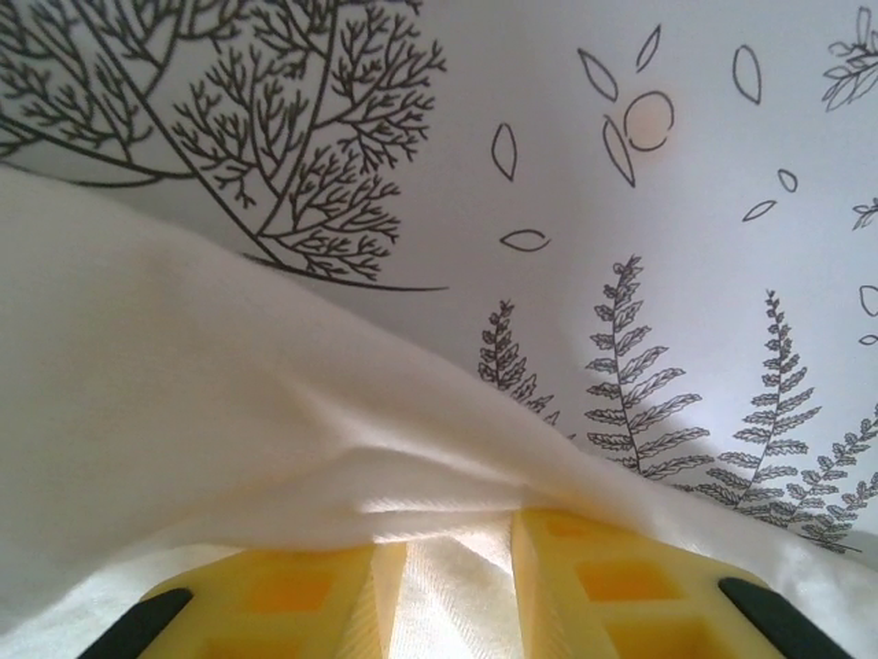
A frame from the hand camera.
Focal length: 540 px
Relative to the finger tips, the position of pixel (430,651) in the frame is lower.
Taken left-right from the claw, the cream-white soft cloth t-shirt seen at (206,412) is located 3 cm left.
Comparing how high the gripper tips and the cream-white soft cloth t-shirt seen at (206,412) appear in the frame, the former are lower.
